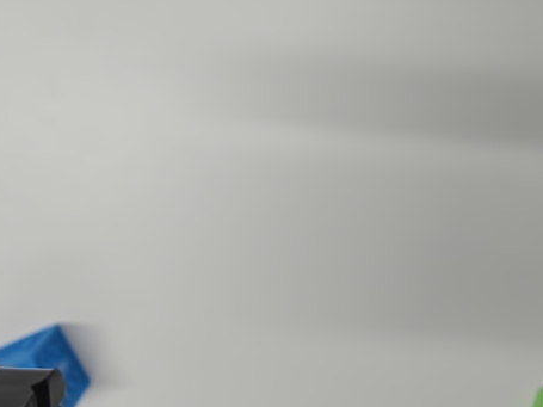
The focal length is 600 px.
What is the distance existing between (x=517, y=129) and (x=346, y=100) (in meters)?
0.12

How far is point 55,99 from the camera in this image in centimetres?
42.4

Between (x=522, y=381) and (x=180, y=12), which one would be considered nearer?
(x=180, y=12)

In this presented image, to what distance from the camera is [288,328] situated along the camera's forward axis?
45.5 cm

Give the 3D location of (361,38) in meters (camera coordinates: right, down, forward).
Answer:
(0.061, -0.111, 0.410)

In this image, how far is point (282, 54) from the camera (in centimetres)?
41.4

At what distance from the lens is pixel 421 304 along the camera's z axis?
449 mm

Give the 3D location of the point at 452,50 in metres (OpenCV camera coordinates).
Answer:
(0.124, -0.104, 0.410)

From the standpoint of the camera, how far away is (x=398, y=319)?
0.45m

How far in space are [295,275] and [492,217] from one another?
0.15 metres

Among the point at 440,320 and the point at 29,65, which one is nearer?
the point at 29,65

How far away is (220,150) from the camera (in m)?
0.43

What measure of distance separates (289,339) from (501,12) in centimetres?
27.7

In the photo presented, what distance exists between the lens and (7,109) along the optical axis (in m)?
0.43

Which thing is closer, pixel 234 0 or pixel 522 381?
pixel 234 0

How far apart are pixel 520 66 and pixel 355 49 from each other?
0.12 meters

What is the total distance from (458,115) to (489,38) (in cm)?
5.4

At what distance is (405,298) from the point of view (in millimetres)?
448

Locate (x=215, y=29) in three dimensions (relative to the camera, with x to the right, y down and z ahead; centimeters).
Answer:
(-3.7, -11.5, 41.2)

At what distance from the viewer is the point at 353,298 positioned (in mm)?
449

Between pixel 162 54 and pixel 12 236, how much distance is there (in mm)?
168
